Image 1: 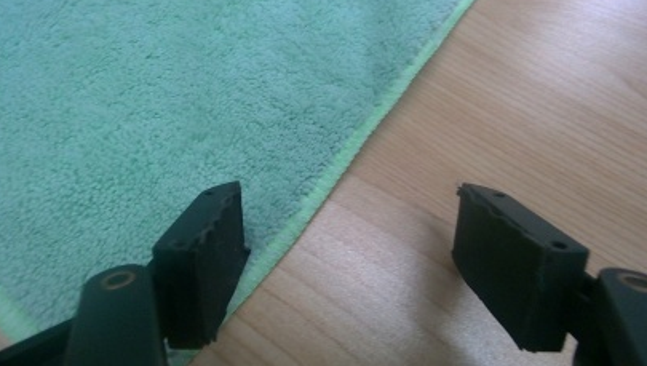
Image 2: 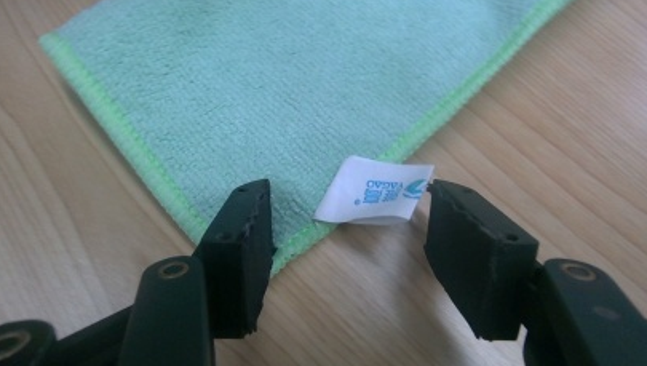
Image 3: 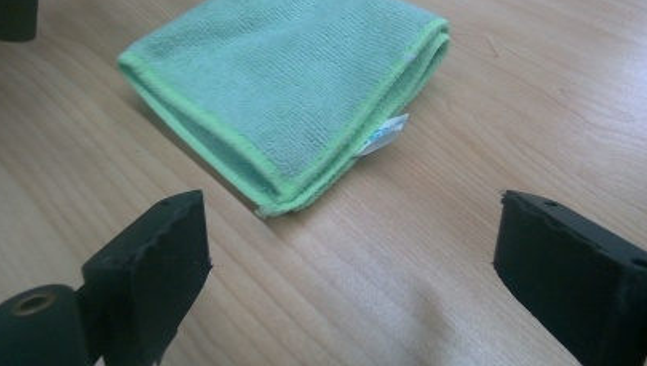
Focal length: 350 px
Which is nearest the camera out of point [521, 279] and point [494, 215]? point [521, 279]
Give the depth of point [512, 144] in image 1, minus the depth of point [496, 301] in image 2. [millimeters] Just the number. 59
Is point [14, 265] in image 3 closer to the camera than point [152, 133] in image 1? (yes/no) No
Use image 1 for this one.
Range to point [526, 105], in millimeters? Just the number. 134
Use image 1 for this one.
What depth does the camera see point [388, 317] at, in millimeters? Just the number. 100
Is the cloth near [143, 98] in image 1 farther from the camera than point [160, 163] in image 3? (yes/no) No
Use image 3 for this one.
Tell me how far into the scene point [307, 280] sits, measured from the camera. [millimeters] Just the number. 139
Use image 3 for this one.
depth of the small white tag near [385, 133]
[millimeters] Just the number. 157
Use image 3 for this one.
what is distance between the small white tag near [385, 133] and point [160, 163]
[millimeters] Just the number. 109
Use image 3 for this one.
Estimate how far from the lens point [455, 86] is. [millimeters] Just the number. 191
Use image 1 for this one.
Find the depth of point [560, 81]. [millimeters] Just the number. 139
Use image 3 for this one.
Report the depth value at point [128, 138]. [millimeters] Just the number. 177
